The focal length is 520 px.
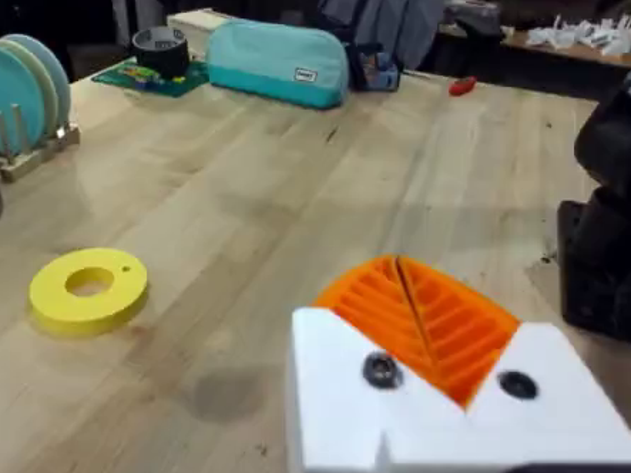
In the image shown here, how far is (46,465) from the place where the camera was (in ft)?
0.925

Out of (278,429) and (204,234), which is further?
(204,234)

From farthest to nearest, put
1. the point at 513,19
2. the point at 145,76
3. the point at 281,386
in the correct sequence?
the point at 513,19 → the point at 145,76 → the point at 281,386

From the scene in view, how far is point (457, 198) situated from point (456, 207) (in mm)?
19

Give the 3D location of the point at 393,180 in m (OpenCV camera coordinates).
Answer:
(0.089, -0.064, 0.607)

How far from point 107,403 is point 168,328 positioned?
0.074 m

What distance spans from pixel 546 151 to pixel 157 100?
21.23 inches

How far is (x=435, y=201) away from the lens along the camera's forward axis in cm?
57.5

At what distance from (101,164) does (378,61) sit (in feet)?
1.610

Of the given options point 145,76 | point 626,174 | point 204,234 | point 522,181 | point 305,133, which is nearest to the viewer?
point 626,174

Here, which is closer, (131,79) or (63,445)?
(63,445)

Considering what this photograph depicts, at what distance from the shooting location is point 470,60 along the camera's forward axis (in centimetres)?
187.5

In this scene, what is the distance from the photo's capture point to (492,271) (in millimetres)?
479

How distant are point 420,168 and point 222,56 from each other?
36.4 centimetres

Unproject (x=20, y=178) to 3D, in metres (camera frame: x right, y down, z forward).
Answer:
(-0.317, -0.062, 0.534)

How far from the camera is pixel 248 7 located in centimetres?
181.6

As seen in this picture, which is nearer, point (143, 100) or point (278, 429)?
point (278, 429)

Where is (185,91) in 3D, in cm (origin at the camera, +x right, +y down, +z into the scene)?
(-19.7, -21.9, 77.5)

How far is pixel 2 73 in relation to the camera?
0.526 m

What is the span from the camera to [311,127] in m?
0.712

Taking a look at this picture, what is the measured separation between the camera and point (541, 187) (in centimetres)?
62.2

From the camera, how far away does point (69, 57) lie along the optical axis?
194.5 centimetres

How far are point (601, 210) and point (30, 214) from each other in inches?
20.16
